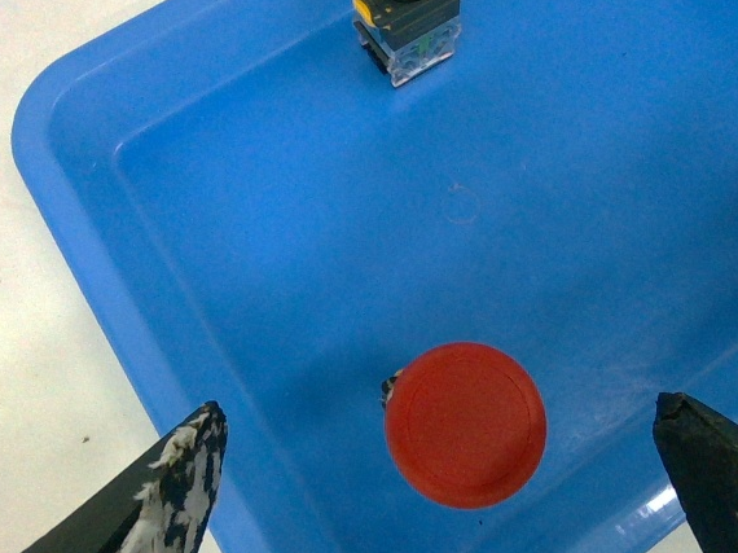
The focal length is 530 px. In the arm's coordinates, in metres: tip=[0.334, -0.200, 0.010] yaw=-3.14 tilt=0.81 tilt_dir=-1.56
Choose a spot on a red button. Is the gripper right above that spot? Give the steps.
Red button: pixel (466, 413)
Spot straight below the gripper: (440, 424)
Gap right in the picture: about 0.006 m
Gap up in the picture: about 0.002 m
Picture right, in the arm's axes = (cos(yaw), sin(yaw)) = (cos(-3.14), sin(-3.14)) = (-1.000, -0.002)
Picture up, in the arm's axes = (-sin(yaw), cos(yaw)) = (0.002, -1.000)
Move = gap right * picture right + gap up * picture up = 0.006 * (-1.000, -0.002) + 0.002 * (0.002, -1.000) = (-0.006, -0.002) m
Target = tip + move = (0.334, -0.200) + (-0.006, -0.002) = (0.328, -0.202) m
Distance to move = sqrt((-0.006)^2 + (-0.002)^2) = 0.006 m
Lined up (within 0.02 m)? 0.006 < 0.02, so yes
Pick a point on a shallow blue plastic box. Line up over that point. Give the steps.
Shallow blue plastic box: pixel (279, 223)
Spot straight below the gripper: (440, 424)
Gap right in the picture: about -0.058 m
Gap up in the picture: about 0.084 m
Picture right, in the arm's axes = (cos(yaw), sin(yaw)) = (cos(-3.14), sin(-3.14)) = (-1.000, -0.002)
Picture up, in the arm's axes = (-sin(yaw), cos(yaw)) = (0.002, -1.000)
Move = gap right * picture right + gap up * picture up = -0.058 * (-1.000, -0.002) + 0.084 * (0.002, -1.000) = (0.058, -0.084) m
Target = tip + move = (0.334, -0.200) + (0.058, -0.084) = (0.392, -0.284) m
Distance to move = sqrt(0.058^2 + (-0.084)^2) = 0.102 m
Lined up already (within 0.02 m)? 0.102 >= 0.02, so no
